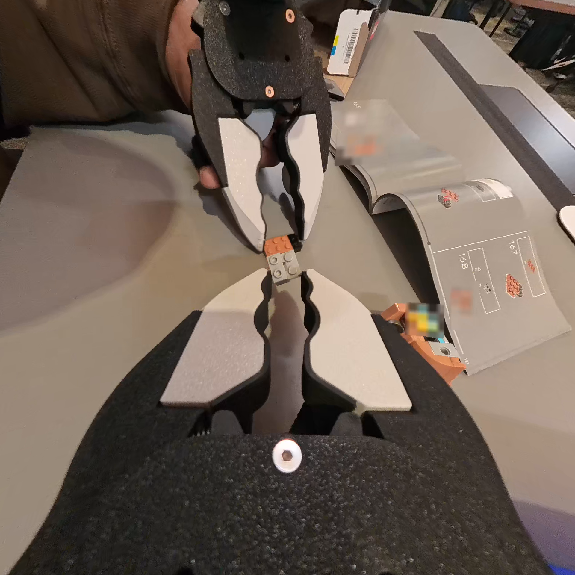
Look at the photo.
Please tell me the depth of the spot at (395,402) as seen from the camera.
6.5 centimetres.
depth from camera for the spot at (25,92)
21.5 centimetres.
The spot at (438,79) or the spot at (60,158), which one's closer?
The spot at (60,158).
